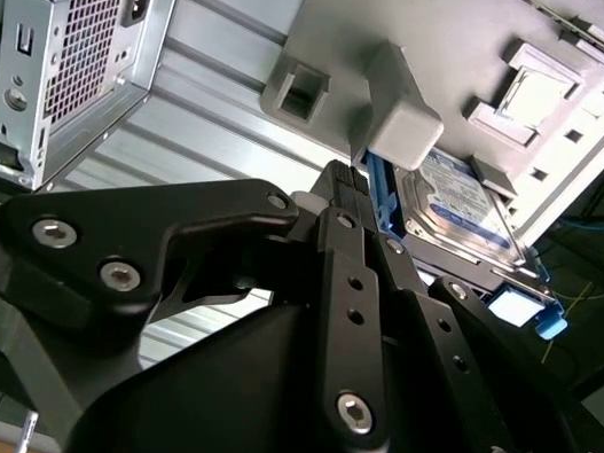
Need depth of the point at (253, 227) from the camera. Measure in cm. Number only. 10.8
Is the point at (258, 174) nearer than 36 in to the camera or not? Yes
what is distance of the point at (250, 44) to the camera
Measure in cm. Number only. 33.5
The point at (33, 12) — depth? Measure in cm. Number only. 16.7
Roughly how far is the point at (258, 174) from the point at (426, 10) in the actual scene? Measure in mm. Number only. 184
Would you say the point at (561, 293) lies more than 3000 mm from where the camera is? No
